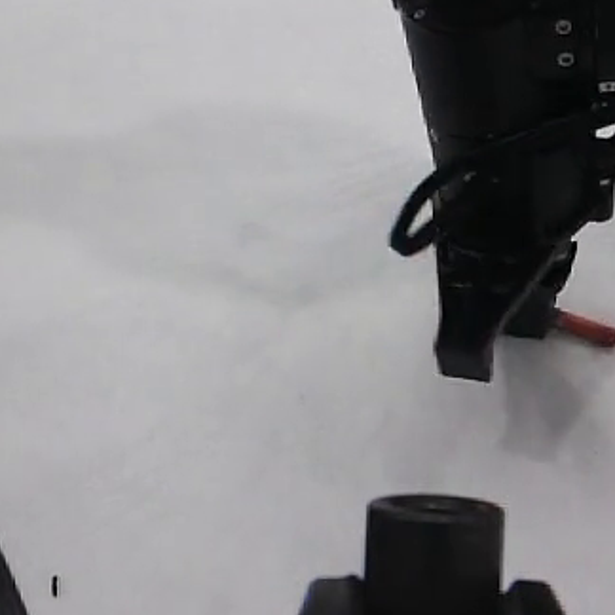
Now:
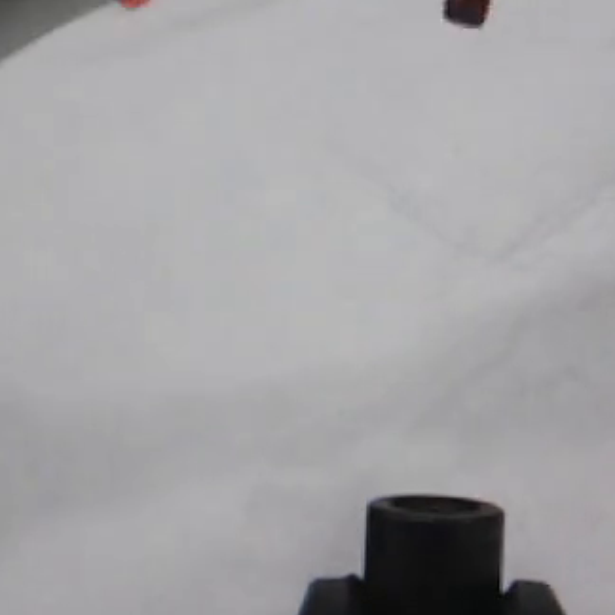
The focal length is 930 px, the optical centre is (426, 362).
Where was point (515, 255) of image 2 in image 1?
hidden
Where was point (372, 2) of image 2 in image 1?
out of view
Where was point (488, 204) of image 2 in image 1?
hidden
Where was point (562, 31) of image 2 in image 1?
out of view
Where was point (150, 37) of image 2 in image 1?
out of view
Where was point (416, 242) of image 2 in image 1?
hidden
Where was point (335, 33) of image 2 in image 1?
out of view
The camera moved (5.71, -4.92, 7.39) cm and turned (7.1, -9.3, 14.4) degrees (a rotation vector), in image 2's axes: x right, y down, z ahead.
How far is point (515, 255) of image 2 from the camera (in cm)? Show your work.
In image 1: hidden, so can't triangulate
Depth by eye ~ 45.2 cm
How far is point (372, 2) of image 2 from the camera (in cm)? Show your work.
In image 1: out of view, so can't triangulate
Depth by eye ~ 59.2 cm
